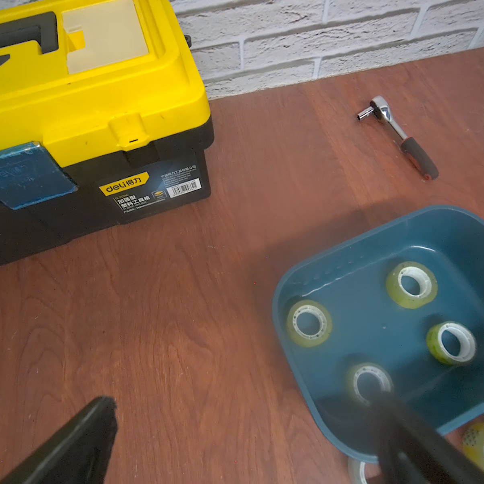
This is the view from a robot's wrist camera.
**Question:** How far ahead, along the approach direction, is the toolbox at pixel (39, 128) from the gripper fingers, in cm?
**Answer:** Roughly 18.1 cm.

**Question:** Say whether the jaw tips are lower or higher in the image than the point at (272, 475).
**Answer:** Higher.

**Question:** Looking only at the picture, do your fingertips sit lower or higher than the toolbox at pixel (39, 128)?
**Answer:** Lower.

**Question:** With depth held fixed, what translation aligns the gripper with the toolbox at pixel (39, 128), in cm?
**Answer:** 17.1 cm left, 7.0 cm up.

